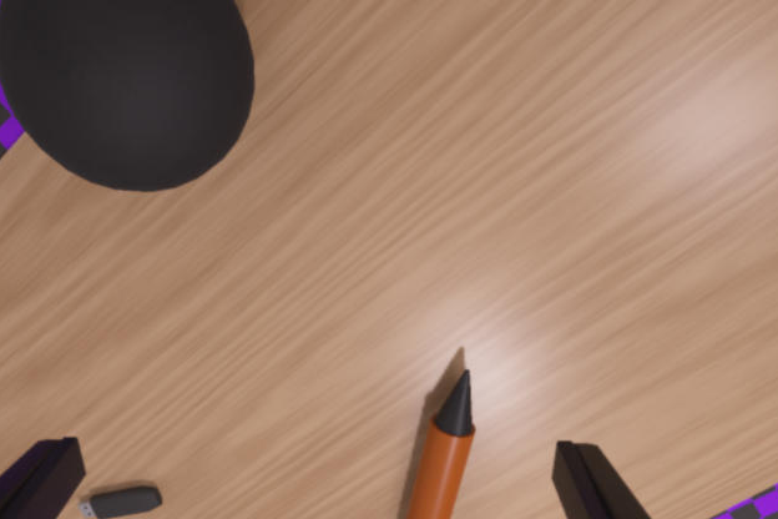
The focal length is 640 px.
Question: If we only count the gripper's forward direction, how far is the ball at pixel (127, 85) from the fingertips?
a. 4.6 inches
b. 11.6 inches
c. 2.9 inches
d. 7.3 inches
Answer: c

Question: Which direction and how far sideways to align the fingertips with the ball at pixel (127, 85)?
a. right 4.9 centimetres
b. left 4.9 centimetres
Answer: b

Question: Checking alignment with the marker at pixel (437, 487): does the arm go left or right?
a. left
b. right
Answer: b

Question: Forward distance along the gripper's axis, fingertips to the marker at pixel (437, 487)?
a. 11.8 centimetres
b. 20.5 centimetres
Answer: a

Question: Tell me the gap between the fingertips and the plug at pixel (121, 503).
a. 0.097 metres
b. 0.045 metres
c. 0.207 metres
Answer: c

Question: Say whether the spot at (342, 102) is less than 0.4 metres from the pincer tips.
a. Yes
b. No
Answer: a

